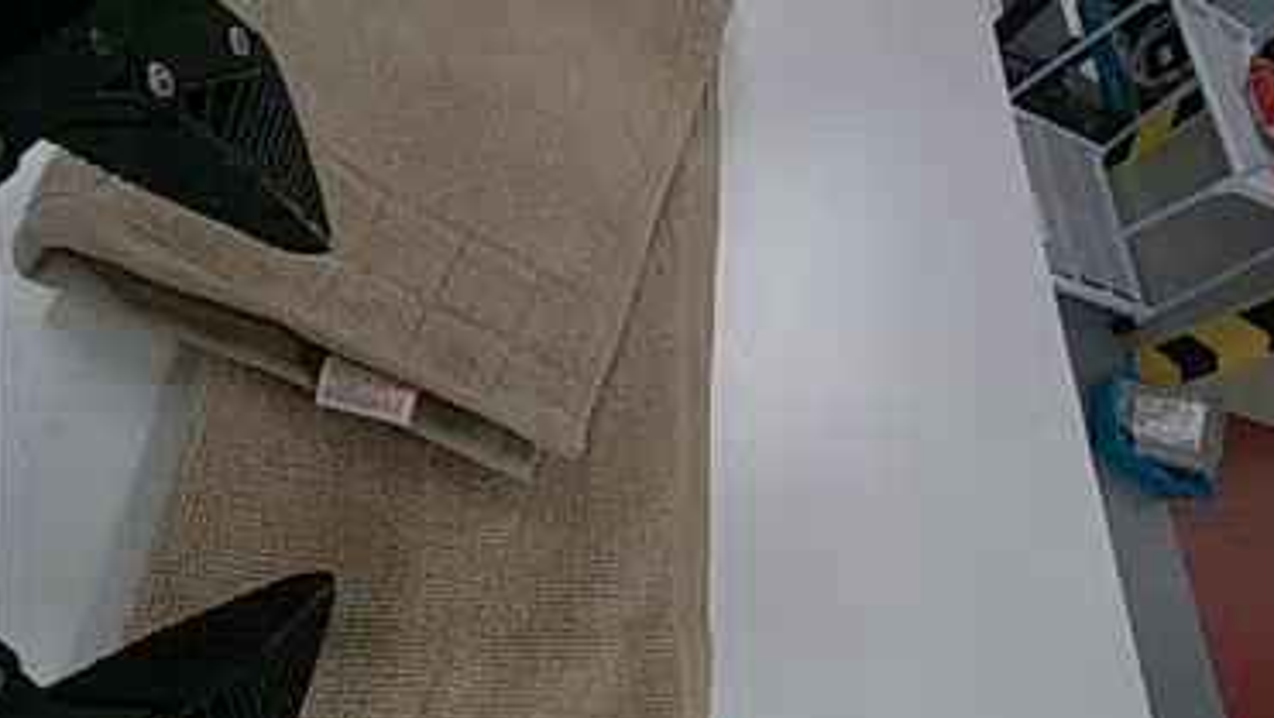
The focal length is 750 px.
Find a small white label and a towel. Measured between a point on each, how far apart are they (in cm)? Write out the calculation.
Small white label: pixel (365, 393), depth ≈ 21.7 cm
Towel: pixel (499, 111), depth ≈ 27.7 cm
Difference in the image plane ≈ 11.0 cm
Depth difference = 27.7 - 21.7 = 6.0 cm
Distance = √(difference in the image plane² + depth difference²) = √(11.0² + 6.0²) = 12.5 cm
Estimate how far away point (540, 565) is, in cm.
22.9
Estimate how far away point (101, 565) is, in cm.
18.8
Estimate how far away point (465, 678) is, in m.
0.208
